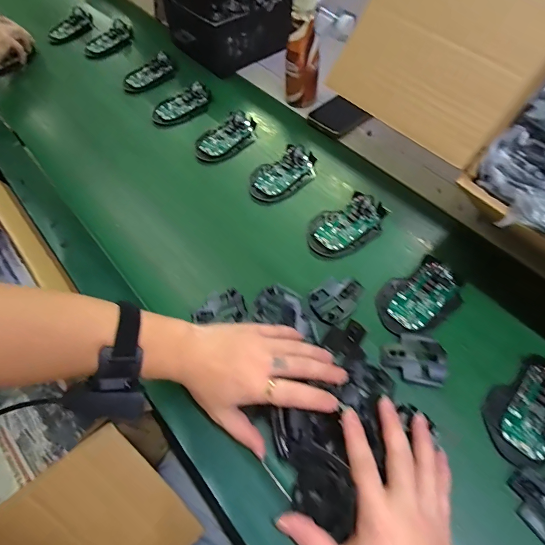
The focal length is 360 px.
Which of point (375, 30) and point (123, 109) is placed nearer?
point (375, 30)

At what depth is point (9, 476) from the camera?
15.05 inches

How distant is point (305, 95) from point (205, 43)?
0.219m

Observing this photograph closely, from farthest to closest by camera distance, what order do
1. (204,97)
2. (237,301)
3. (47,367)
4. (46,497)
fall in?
(204,97) > (237,301) > (46,497) > (47,367)

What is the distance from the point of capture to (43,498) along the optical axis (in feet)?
1.067

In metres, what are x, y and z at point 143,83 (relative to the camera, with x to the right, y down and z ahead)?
(-0.246, -0.359, 0.694)

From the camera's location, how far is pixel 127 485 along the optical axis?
364 millimetres

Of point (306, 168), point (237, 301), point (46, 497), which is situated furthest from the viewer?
point (306, 168)

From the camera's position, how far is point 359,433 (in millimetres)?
324

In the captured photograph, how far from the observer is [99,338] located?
29.8cm

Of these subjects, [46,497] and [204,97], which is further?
[204,97]

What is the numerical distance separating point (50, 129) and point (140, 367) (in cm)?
64.3

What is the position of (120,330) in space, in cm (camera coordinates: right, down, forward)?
(-13.2, 5.0, 31.2)

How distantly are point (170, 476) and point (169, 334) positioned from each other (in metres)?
0.298

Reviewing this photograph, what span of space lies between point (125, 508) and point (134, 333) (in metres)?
0.194

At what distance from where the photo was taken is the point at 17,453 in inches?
15.93

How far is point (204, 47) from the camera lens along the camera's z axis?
0.677 meters

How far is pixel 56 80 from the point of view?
724mm

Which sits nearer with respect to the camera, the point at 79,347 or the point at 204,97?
the point at 79,347

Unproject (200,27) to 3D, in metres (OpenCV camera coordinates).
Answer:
(-0.125, -0.425, 0.640)

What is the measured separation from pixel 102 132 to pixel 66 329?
53.2 centimetres

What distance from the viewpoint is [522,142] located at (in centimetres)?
37.2

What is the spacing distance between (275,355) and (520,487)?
0.255 m
